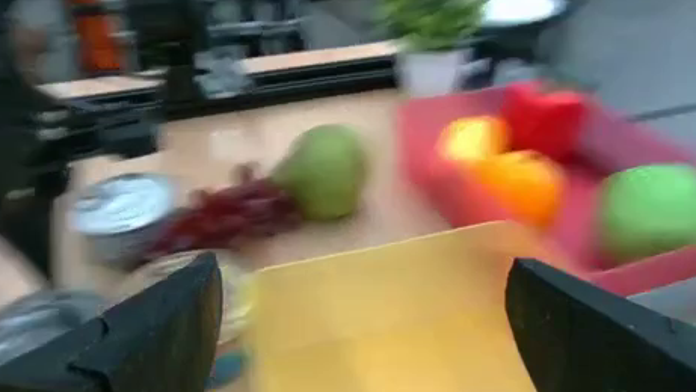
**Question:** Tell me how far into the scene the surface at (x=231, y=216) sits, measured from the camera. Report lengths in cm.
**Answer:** The depth is 36.8 cm.

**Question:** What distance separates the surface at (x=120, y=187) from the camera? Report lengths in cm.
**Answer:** I'd say 40.1 cm.

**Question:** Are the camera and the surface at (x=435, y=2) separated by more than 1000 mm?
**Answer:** Nope

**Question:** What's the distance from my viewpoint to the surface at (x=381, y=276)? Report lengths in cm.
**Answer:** Its depth is about 30.7 cm.

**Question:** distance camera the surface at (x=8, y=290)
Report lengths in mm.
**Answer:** It's roughly 350 mm from the lens.

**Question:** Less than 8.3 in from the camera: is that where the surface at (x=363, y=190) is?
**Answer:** Nope

